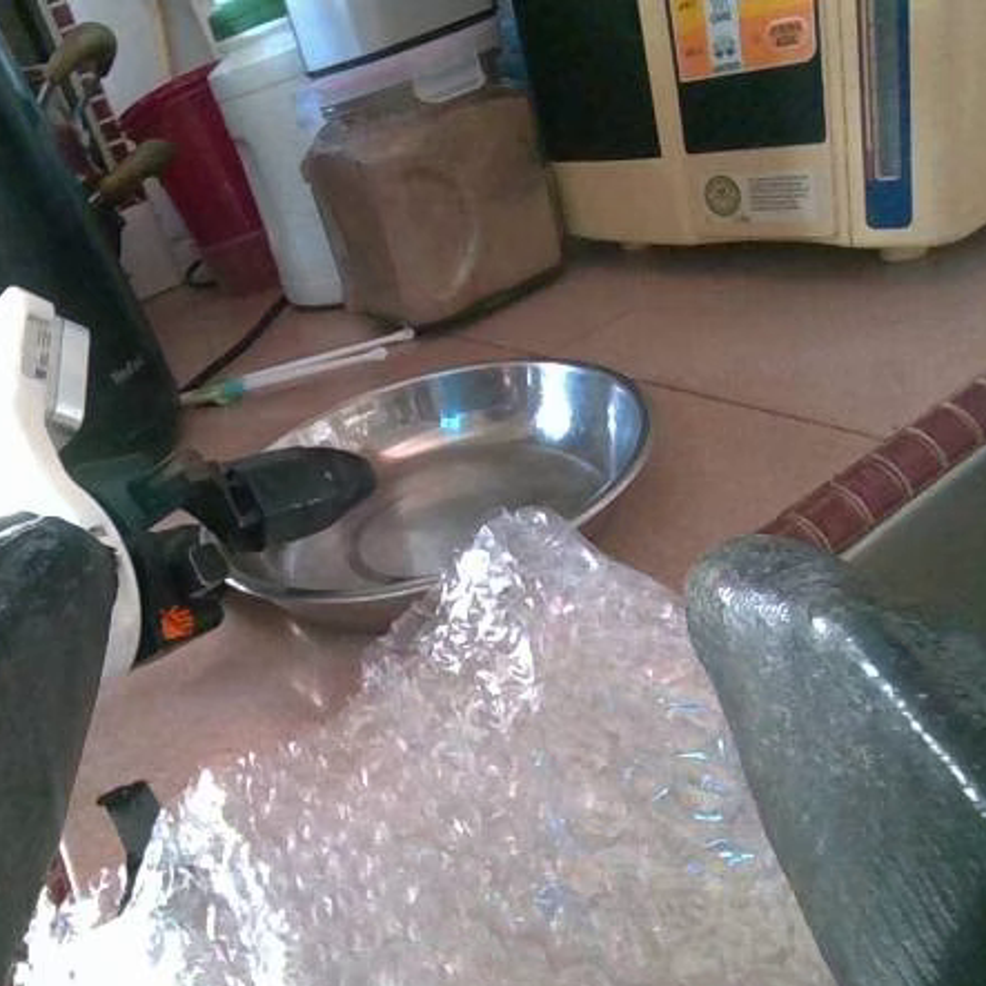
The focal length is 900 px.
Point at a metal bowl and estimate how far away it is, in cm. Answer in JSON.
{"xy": [468, 444], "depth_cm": 36.5}
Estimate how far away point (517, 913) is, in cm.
13.4
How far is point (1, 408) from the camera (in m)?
0.260
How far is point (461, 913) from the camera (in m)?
0.138
